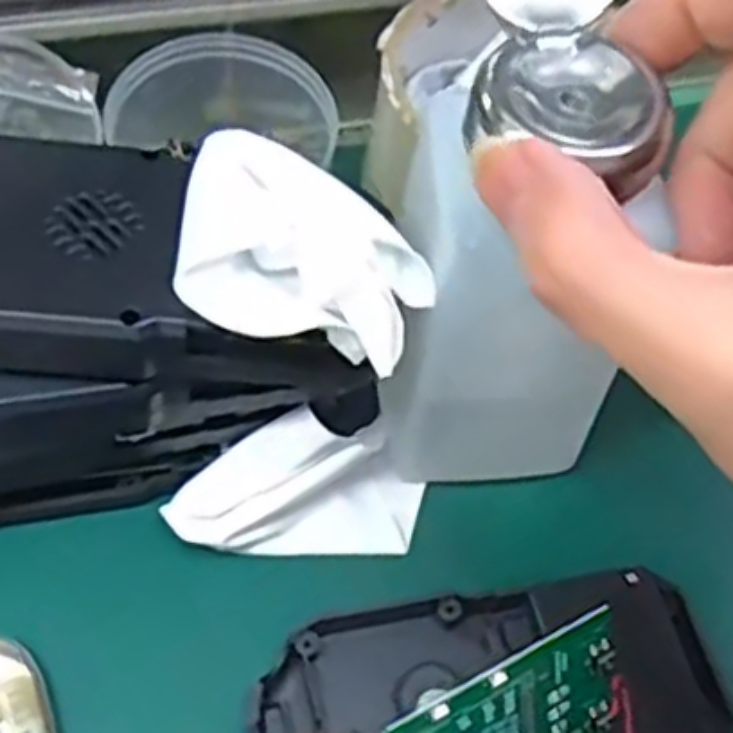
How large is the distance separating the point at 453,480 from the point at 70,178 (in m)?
0.13

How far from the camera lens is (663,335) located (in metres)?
0.19

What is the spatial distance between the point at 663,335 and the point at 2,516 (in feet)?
0.60

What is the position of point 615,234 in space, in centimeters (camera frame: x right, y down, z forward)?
(4.3, -2.3, 19.4)

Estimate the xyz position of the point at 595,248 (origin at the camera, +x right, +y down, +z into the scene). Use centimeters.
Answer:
(4.0, -2.0, 19.4)

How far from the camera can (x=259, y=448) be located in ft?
0.94

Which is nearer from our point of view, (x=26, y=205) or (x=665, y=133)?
(x=665, y=133)

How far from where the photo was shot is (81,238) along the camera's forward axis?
0.25 m

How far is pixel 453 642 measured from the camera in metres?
0.28

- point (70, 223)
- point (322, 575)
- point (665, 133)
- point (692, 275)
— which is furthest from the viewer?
point (322, 575)

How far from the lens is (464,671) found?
281mm

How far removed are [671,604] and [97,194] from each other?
0.581ft

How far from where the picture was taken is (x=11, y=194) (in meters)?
0.25

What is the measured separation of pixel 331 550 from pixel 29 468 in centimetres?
8.3

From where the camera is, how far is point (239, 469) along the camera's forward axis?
0.29m

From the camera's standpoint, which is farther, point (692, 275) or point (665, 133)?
point (665, 133)

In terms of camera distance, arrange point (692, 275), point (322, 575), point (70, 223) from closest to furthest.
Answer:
point (692, 275), point (70, 223), point (322, 575)

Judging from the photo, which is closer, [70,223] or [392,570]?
[70,223]

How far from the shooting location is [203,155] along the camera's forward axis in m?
0.26

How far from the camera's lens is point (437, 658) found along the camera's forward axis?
11.07 inches

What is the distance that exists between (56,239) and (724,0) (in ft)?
0.48

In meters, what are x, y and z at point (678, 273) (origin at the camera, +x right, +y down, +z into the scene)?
(0.053, -0.016, 0.189)
